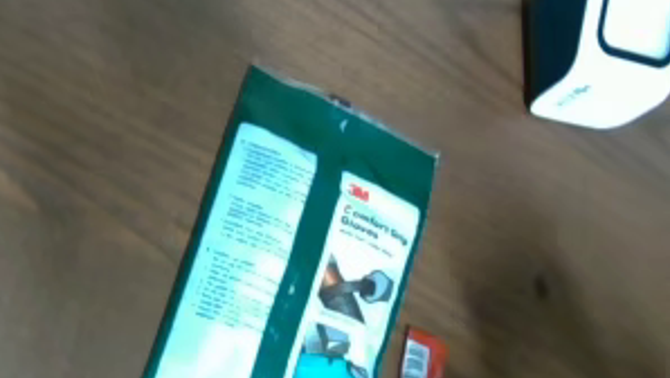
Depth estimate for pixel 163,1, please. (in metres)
0.426 m

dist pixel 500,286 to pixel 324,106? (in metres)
0.167 m

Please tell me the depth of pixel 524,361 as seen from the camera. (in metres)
0.494 m

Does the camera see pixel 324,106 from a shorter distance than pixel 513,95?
yes

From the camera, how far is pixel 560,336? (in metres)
0.514 m

